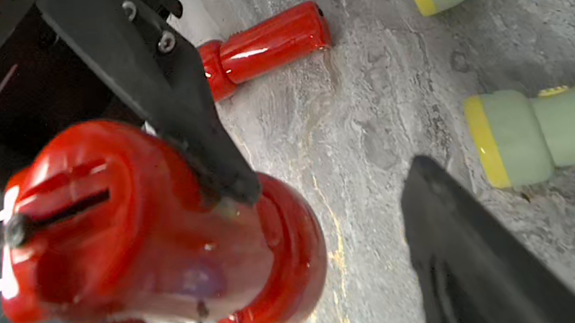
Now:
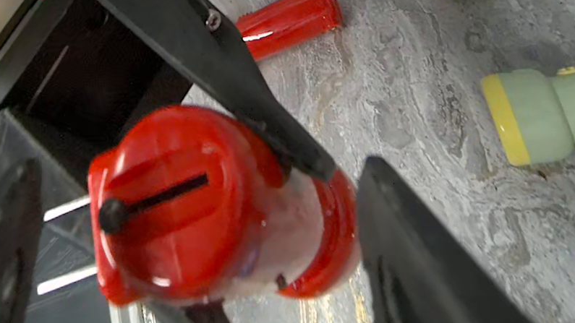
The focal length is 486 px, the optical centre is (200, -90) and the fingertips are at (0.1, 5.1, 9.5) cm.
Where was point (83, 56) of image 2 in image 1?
[34, 74]
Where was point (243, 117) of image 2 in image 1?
[166, 135]
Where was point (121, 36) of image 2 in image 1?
[70, 55]
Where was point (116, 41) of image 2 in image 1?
[69, 60]
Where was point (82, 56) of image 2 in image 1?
[33, 74]
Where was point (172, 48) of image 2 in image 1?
[107, 67]
